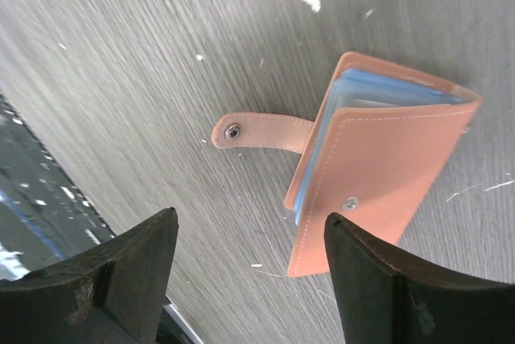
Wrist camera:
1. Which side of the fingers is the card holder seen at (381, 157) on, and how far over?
5.9 centimeters right, approximately.
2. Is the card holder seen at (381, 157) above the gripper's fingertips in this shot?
Yes.
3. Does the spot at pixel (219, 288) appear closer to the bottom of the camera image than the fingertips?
Yes.
